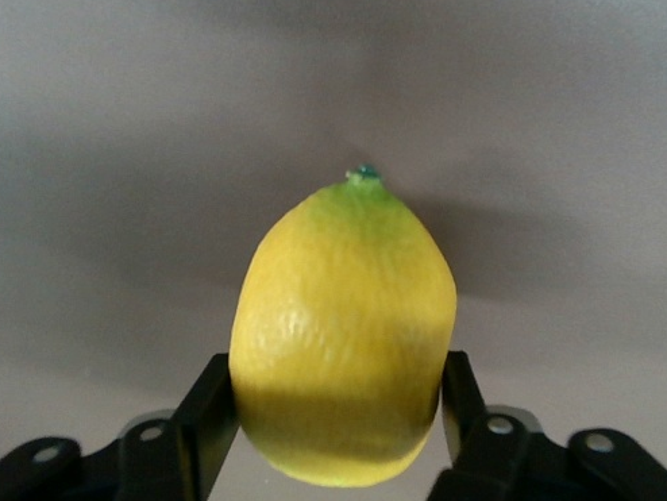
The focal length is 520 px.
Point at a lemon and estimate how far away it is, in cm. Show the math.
Pixel: (346, 311)
Opposite edges: (237, 303), (448, 347)
Span in pixels = √((448 − 237)² + (347 − 303)²) = 216 px
True span ≈ 5.7 cm
Distance = focal length × true span ÷ span in pixels = 520 × 5.7 ÷ 216 = 13.7 cm
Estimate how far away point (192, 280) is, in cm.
21.1
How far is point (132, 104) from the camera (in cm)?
18.2
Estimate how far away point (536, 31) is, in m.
0.148
